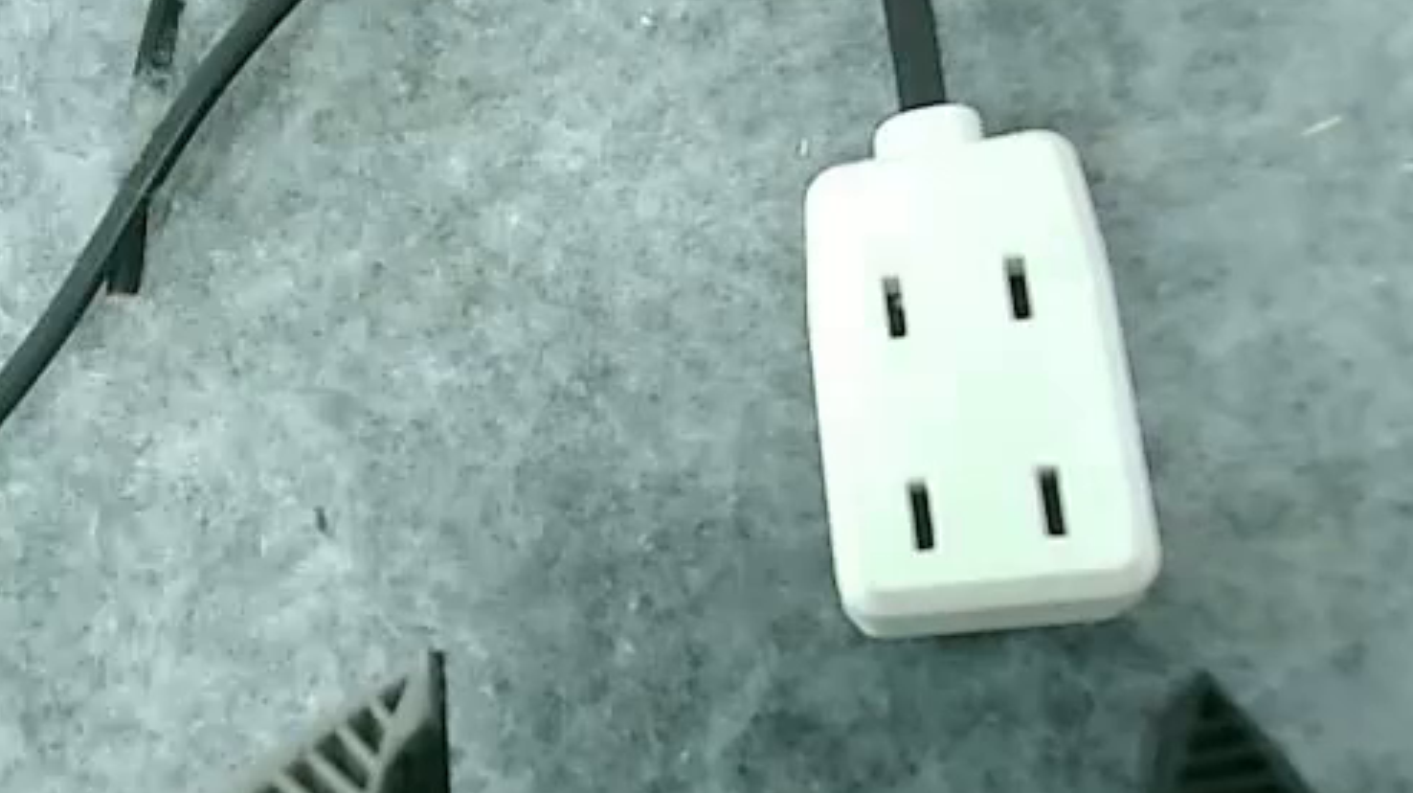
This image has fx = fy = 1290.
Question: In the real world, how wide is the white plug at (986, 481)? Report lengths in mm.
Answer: I'd put it at 30 mm.

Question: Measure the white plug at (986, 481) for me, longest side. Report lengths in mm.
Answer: It's 58 mm long.

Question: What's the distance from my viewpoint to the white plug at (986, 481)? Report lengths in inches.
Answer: Close to 5.0 in.

